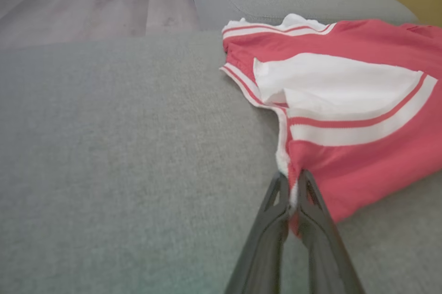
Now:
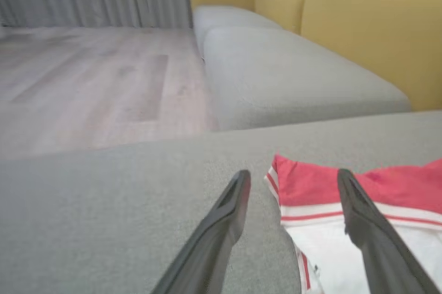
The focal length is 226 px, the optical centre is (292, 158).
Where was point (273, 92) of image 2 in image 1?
[271, 1]
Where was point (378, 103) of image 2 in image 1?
[387, 22]
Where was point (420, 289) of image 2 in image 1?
on the gripper
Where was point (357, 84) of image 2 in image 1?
[365, 0]
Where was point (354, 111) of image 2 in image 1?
hidden
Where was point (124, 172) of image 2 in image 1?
[106, 48]
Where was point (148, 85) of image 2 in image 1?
[130, 16]
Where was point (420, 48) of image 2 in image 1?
out of view
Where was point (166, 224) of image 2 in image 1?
[157, 88]
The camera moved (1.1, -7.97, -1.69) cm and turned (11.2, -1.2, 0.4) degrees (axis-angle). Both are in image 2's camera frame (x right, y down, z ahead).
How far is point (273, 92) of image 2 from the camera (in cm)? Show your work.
In image 1: (271, 1)
Lens distortion: too large to triangulate
Estimated depth ≈ 56.4 cm
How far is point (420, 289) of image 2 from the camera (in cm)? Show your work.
In image 1: it moves with the camera, so can't triangulate
Estimated depth ≈ 5.5 cm
